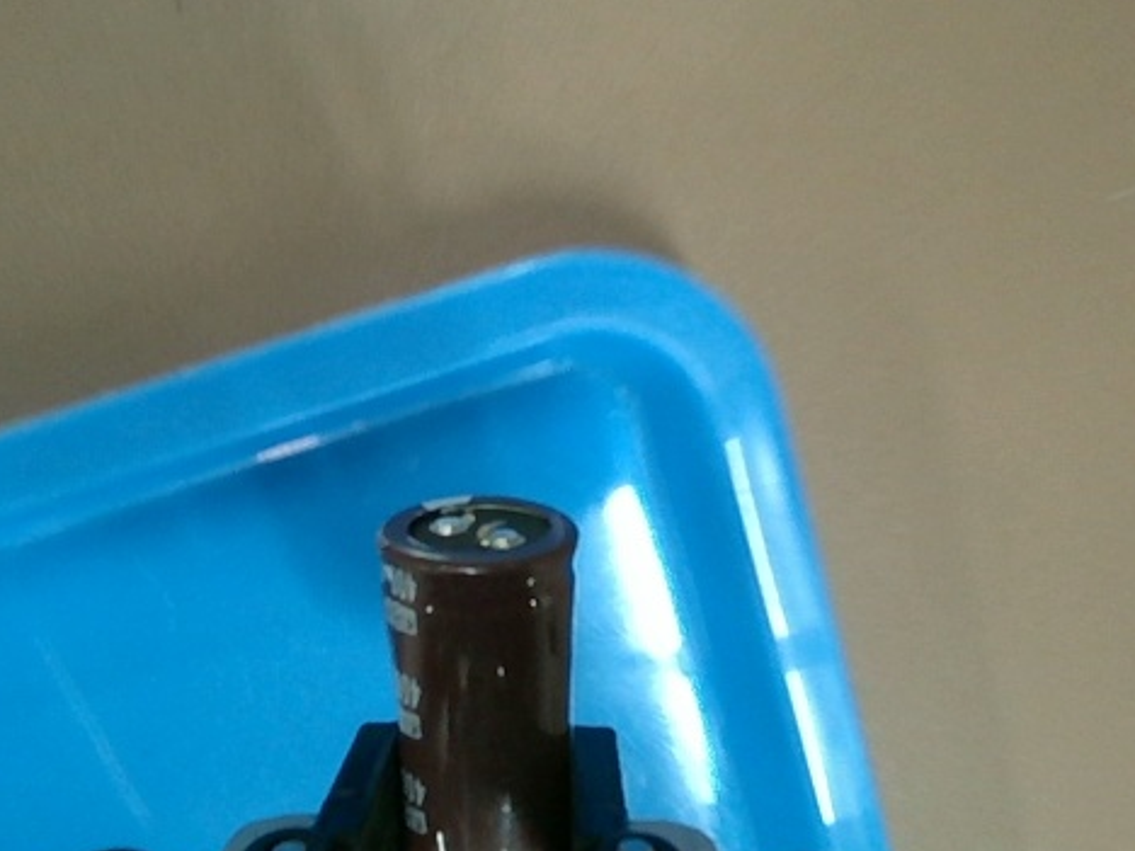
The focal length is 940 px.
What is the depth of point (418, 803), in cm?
14.0
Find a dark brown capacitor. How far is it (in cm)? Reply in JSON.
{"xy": [478, 568], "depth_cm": 12.8}
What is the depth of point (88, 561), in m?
0.19
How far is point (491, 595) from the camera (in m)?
0.13
